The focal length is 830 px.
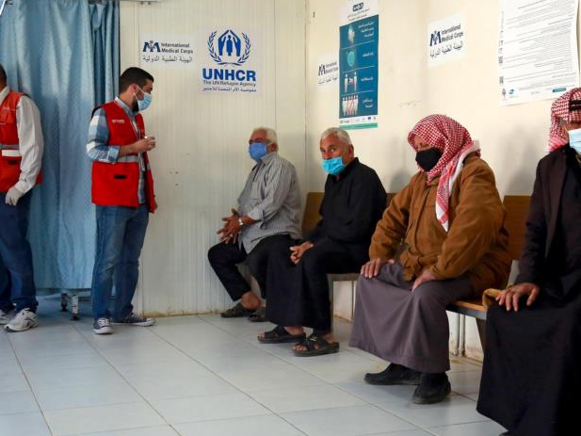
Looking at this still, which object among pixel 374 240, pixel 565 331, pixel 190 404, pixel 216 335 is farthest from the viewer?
pixel 216 335

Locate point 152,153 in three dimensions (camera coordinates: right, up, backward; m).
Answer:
(-0.95, 0.44, -5.68)

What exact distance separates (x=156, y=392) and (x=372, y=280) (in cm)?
111

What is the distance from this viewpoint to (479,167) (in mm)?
3633

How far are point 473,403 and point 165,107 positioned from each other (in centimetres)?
315

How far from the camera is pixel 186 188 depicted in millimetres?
5810

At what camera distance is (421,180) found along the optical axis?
12.9 feet

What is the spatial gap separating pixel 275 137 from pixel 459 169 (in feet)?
7.15

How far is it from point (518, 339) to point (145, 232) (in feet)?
10.2

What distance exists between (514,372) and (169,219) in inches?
133

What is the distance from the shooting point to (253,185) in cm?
556

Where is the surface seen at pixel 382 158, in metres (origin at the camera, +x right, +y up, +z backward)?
(0.58, 0.37, -5.19)

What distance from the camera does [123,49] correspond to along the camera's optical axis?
5596mm

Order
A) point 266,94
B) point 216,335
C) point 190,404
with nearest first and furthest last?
point 190,404
point 216,335
point 266,94

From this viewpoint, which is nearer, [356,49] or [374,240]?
[374,240]

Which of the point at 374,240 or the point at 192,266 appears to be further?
the point at 192,266

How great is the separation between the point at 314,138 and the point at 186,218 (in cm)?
111

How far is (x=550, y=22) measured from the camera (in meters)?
3.74

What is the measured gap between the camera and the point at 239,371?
4.11 metres

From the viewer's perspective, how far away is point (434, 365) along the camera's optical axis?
11.3 ft

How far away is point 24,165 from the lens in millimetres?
5149

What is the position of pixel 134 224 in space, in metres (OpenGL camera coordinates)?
(-1.00, -0.04, -5.30)

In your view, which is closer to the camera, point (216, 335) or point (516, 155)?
point (516, 155)
